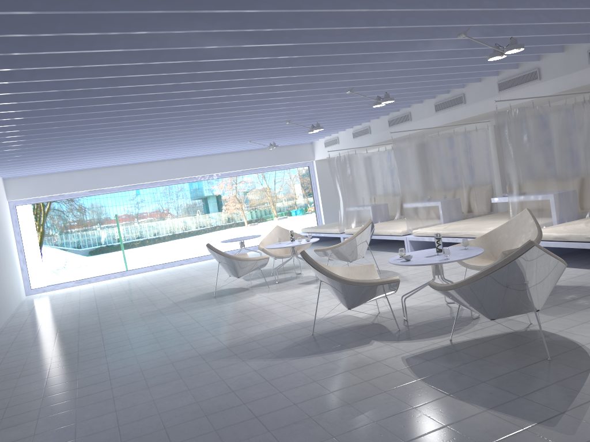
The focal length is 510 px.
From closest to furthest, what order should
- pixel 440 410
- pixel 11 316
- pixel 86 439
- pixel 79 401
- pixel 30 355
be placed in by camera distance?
pixel 440 410 → pixel 86 439 → pixel 79 401 → pixel 30 355 → pixel 11 316

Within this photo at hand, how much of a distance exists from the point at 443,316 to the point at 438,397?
1655 mm

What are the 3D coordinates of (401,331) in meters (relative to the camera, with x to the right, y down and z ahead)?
(0.88, 0.92, 4.24)

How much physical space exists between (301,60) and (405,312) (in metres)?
2.54

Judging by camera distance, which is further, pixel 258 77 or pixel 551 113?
pixel 551 113

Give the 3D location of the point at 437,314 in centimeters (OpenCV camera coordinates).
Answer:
(127, 84, 457)

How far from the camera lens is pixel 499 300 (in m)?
3.37

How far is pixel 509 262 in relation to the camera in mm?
3200

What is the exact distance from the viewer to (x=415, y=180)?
324 inches

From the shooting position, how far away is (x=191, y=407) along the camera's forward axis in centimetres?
332

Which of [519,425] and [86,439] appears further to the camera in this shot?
[86,439]

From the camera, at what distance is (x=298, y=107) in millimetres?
7538

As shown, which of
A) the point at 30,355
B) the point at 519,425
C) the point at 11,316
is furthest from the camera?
the point at 11,316

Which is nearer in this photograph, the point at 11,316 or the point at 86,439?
the point at 86,439

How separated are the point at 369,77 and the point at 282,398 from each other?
4.05 metres

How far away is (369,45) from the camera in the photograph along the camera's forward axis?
4772mm

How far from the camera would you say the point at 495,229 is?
211 inches

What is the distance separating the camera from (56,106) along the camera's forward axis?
5.02 metres

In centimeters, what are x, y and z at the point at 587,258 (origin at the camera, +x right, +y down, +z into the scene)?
(339, 43, 592)

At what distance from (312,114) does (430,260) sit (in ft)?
15.4

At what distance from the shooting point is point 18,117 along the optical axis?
17.1 feet

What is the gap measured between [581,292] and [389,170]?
633cm

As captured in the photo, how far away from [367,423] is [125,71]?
10.9 feet
